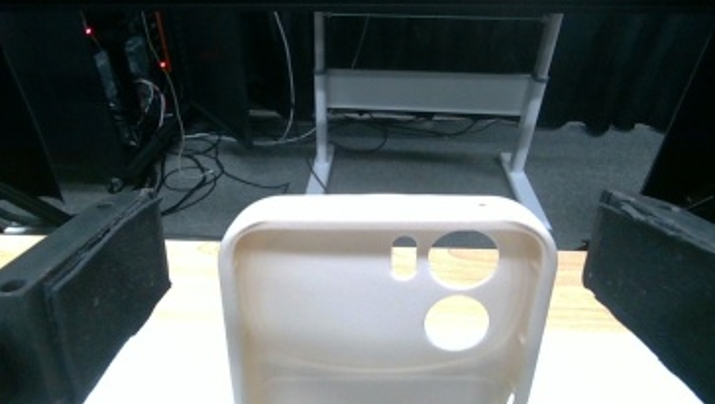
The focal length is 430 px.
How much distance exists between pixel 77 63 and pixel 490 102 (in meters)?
1.39

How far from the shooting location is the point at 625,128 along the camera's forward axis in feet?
6.64

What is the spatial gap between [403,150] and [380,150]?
4.02 inches

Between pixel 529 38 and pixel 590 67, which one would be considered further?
pixel 590 67

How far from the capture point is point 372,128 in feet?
6.57

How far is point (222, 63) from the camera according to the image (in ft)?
5.08

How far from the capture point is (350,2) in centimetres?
85.0

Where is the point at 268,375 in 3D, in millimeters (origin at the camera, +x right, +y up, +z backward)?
(-26, -51, -126)

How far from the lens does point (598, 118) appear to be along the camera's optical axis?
2.00 meters

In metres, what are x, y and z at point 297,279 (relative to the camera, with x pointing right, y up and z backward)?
(-0.016, -0.020, -0.111)

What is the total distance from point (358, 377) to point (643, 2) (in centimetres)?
97.0

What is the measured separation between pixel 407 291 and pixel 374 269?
0.038 feet

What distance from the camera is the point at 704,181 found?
1068 mm

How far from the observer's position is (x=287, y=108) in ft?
6.22

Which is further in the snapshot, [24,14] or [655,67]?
[655,67]

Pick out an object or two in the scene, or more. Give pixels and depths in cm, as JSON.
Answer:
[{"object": "phone case", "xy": [385, 318], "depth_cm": 11.8}]

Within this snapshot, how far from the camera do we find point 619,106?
1.97 metres

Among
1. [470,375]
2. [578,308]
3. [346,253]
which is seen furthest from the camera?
[578,308]
